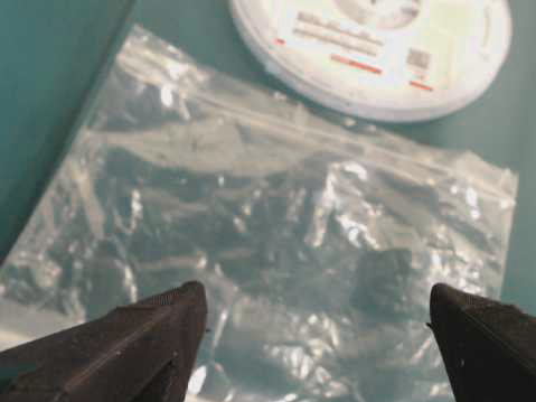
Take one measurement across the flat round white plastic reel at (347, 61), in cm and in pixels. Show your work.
Actual size ≈ 15.2 cm
Endpoints: (259, 61), (504, 61)
Apparent size = 504 − 259 = 245 px
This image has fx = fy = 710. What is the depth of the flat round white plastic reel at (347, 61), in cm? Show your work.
Depth = focal length × actual size / apparent size = 710 × 15.2 / 245 = 44.0 cm
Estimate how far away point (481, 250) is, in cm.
37.8
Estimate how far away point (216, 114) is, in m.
0.382
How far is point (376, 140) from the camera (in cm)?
39.8
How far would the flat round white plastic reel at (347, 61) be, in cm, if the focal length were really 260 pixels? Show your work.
Depth = focal length × actual size / apparent size = 260 × 15.2 / 245 = 16.1 cm
